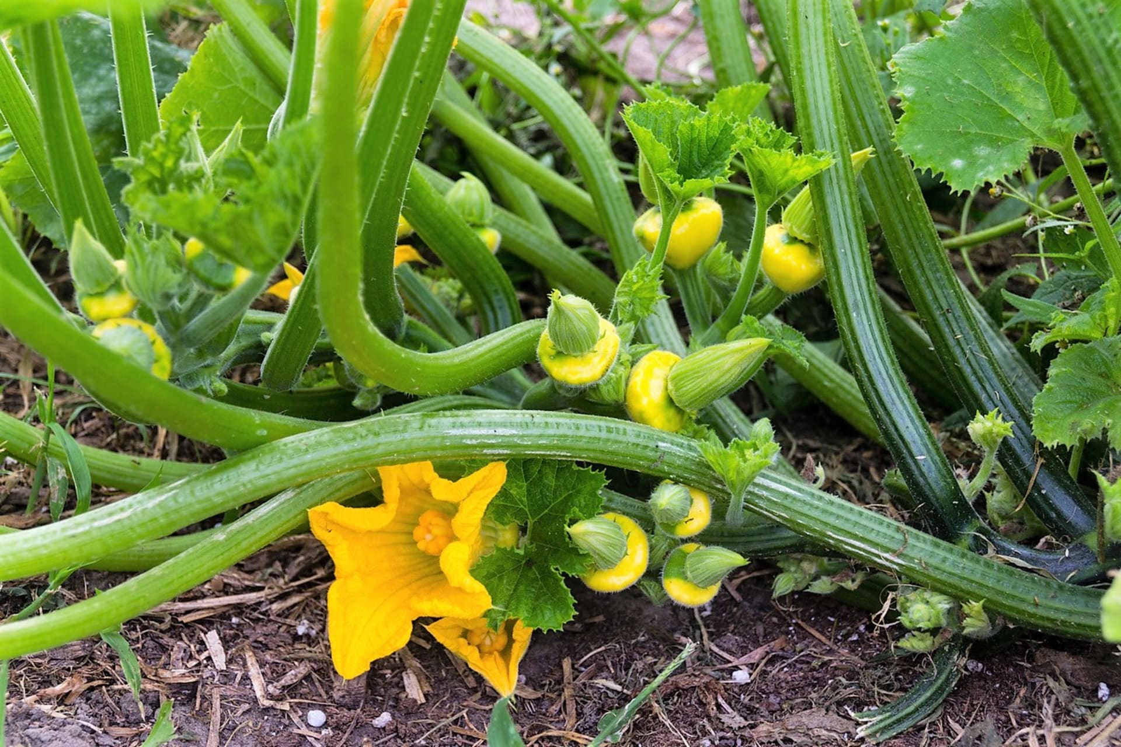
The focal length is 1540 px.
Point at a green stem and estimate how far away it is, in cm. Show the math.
Location: (69, 142)
Edges: (37, 24), (115, 257)
Size in pixels = √((115 - 37)² + (257 - 24)²) = 246 px
Real size ≈ 10.0 cm
Depth = focal length · real size / size in pixels = 1540 · 10.0 / 246 = 62.6 cm
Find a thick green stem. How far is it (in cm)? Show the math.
Location: (743, 282)
Edges: (717, 342), (769, 205)
Size in pixels = √((769 - 717)² + (342 - 205)²) = 147 px
Real size ≈ 7.0 cm
Depth = focal length · real size / size in pixels = 1540 · 7.0 / 147 = 73.3 cm
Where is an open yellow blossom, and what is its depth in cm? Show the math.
Location: (404, 558)
Edges: (332, 659), (493, 461)
Size in pixels = √((493 - 332)² + (659 - 461)²) = 255 px
Real size ≈ 11.6 cm
Depth = focal length · real size / size in pixels = 1540 · 11.6 / 255 = 70.1 cm
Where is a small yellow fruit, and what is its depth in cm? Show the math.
Location: (684, 231)
Edges: (641, 242), (723, 221)
Size in pixels = √((723 - 641)² + (242 - 221)²) = 85 px
Real size ≈ 4.1 cm
Depth = focal length · real size / size in pixels = 1540 · 4.1 / 85 = 74.3 cm
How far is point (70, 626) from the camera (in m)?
0.618
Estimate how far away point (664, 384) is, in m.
0.713
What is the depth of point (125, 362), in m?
0.590
